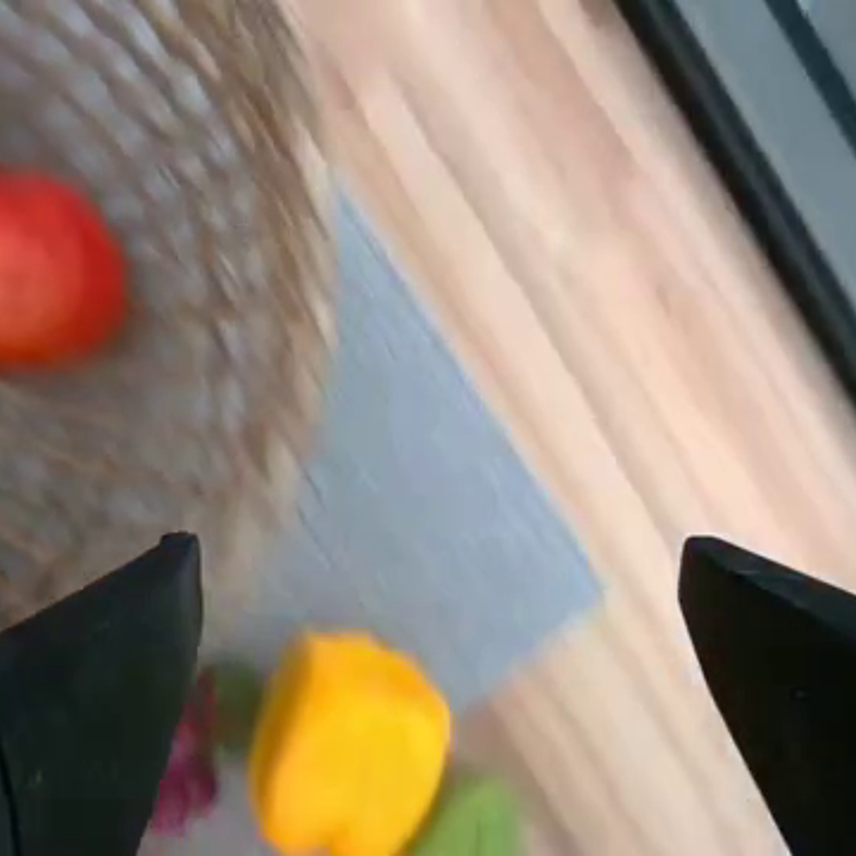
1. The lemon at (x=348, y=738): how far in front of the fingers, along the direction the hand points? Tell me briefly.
Something like 12.7 cm.
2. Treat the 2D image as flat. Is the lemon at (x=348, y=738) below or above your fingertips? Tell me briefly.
The lemon at (x=348, y=738) appears below the fingertips in the 2D image.
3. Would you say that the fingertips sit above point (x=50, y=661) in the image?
Yes.
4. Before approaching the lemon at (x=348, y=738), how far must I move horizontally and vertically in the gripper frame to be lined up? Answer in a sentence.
To line the gripper up with the lemon at (x=348, y=738) in its own frame, it should move 2.4 cm left and 14.7 cm down.
